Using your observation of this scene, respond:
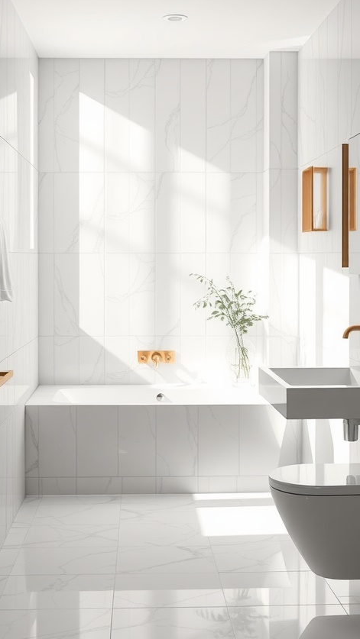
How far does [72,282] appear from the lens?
17.5ft

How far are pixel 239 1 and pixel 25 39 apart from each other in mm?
1340

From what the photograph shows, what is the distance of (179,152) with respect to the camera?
17.5ft

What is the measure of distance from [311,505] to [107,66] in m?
3.50

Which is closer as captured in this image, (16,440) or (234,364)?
(16,440)

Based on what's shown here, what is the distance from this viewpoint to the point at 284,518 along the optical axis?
3105 millimetres

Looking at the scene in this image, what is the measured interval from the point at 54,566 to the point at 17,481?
0.88 metres

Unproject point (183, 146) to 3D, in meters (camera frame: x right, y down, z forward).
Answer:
(0.02, -1.20, 5.33)

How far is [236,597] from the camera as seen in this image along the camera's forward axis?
3214 mm

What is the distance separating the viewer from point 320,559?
10.0ft

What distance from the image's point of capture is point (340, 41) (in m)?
4.07

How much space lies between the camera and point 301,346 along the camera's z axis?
5.02 m

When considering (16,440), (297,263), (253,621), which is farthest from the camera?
(297,263)

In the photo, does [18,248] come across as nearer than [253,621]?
No

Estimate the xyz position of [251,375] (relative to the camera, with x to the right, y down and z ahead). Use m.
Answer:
(0.49, 0.38, 5.34)

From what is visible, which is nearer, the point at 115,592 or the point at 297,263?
the point at 115,592

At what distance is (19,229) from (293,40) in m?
2.07

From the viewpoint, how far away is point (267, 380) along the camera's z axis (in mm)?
3437

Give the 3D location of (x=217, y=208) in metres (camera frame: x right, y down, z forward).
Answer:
(0.26, -0.77, 5.37)

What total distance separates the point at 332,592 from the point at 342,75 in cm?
255

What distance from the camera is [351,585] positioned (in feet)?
11.1

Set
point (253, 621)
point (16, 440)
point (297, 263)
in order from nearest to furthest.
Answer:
point (253, 621)
point (16, 440)
point (297, 263)

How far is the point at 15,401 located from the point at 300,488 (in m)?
1.87
